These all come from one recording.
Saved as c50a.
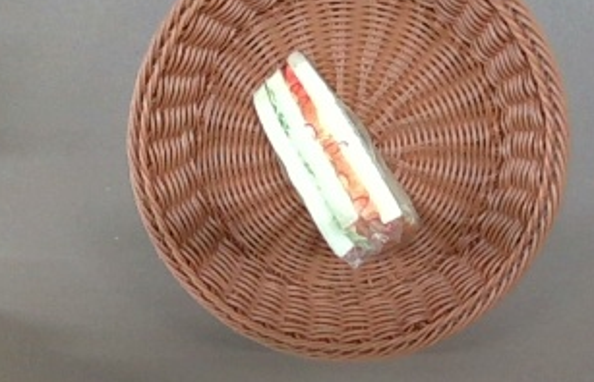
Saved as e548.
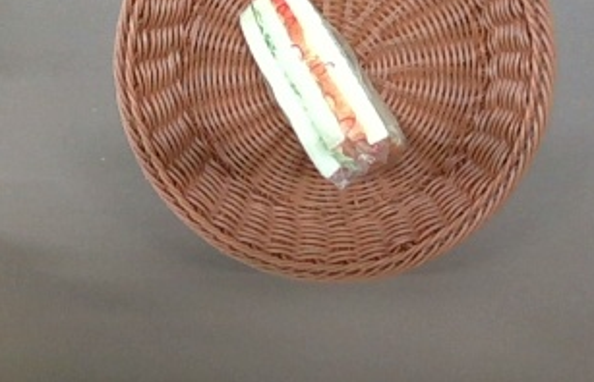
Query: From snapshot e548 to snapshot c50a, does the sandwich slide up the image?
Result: no
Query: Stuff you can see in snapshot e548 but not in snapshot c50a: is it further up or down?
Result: down
